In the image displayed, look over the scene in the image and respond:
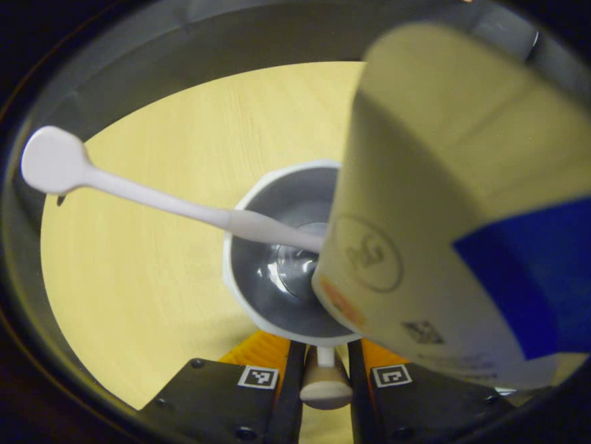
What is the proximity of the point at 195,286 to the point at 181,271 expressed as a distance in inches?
0.86

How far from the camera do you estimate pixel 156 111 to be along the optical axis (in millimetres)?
262

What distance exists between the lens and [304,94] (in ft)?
0.791

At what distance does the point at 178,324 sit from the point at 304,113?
29.8 centimetres

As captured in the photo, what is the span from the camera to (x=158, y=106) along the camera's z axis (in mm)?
267

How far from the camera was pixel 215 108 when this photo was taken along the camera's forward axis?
24.2 centimetres

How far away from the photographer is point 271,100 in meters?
0.239

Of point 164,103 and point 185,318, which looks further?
point 164,103

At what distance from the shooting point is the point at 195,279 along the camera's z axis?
0.185m

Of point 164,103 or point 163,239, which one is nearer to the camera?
point 163,239

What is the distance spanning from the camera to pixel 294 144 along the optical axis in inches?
8.46

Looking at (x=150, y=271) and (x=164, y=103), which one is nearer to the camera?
(x=150, y=271)

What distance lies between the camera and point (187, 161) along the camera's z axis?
0.699 feet

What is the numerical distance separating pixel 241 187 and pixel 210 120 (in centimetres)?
12.7

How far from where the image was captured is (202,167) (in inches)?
8.23

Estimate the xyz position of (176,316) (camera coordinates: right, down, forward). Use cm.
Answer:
(-12.4, 10.7, 17.5)

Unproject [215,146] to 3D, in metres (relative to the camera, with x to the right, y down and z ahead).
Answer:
(-0.091, -0.094, 0.217)

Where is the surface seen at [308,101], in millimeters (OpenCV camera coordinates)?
(13, -174, 235)

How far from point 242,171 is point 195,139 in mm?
90

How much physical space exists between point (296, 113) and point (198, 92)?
19.2 cm
